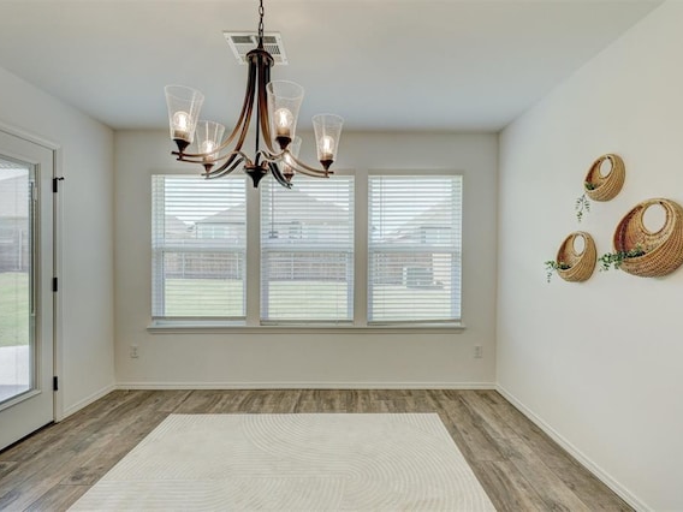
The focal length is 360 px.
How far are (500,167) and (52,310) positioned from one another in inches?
166

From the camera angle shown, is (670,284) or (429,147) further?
(429,147)

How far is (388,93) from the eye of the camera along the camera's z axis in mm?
2798

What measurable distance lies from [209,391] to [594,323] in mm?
3386

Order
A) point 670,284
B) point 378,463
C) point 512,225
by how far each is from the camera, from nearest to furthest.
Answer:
point 670,284
point 378,463
point 512,225

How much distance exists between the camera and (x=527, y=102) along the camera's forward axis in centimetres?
296

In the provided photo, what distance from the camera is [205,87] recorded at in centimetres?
274

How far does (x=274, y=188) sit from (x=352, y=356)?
1.91m

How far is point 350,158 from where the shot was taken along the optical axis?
3706 mm

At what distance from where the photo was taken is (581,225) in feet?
7.92

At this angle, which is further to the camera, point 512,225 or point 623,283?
point 512,225

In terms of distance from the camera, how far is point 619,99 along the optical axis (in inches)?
82.1

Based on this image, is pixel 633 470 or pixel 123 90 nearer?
pixel 633 470

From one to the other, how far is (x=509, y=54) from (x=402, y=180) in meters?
1.61

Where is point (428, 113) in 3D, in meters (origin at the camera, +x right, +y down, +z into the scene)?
(0.77, -1.26, 3.18)

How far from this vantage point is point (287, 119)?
1.60m

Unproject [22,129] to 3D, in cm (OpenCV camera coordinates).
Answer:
(-231, -92, 267)

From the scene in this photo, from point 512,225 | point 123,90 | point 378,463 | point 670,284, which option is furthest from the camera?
point 512,225

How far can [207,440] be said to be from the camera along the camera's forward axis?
2685 millimetres

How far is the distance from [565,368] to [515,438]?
2.14 feet

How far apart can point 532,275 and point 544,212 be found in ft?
1.80

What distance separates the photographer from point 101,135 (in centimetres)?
354

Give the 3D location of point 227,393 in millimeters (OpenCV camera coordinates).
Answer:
(-1119, 1361, 3608)
